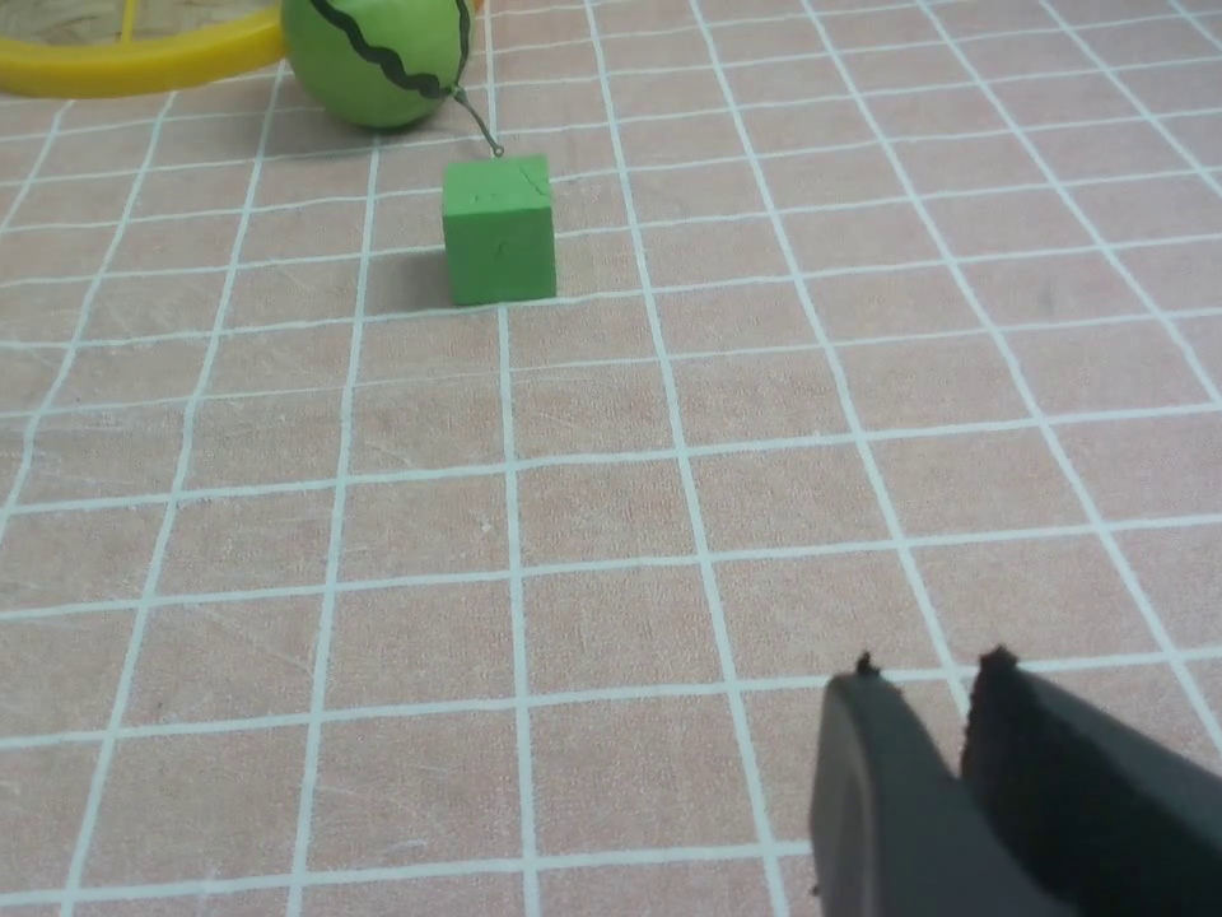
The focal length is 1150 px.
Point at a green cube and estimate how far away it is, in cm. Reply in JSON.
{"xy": [500, 231], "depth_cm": 36.5}
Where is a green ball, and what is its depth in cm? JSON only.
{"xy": [378, 57], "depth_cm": 43.9}
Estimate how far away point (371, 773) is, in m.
0.26
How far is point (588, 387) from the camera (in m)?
0.35
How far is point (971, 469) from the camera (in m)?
0.30
